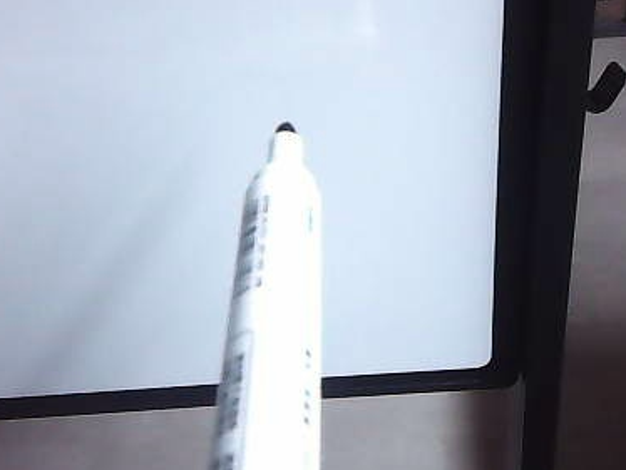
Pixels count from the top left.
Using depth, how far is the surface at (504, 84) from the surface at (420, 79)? 4.0 cm.
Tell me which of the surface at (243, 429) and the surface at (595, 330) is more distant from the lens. The surface at (595, 330).
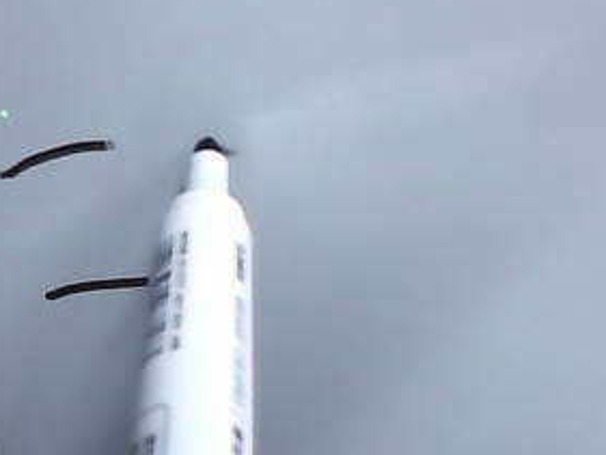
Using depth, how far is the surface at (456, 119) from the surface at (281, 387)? 6.7 cm.
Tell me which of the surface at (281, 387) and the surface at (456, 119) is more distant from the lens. The surface at (281, 387).
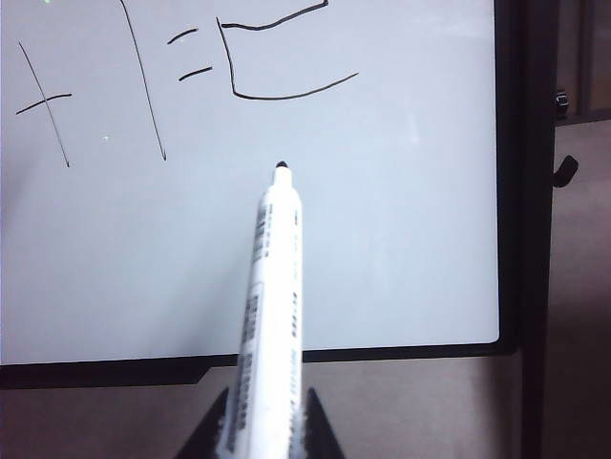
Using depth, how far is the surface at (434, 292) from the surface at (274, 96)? 22.9 cm.
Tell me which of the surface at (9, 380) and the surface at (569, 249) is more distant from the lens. The surface at (569, 249).
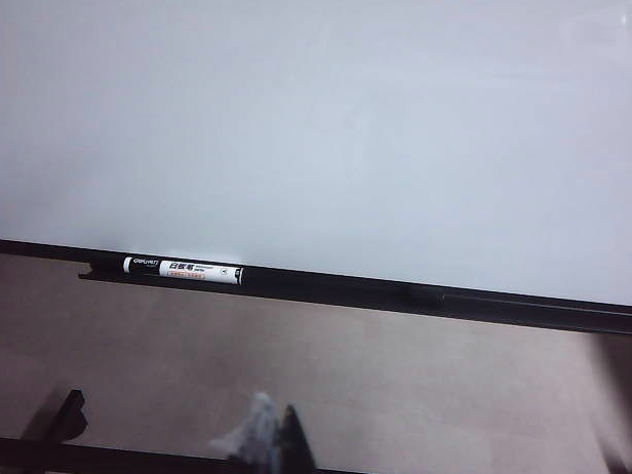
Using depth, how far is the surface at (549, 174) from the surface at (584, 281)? 11.3 cm.
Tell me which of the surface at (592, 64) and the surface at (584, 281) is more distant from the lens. The surface at (584, 281).
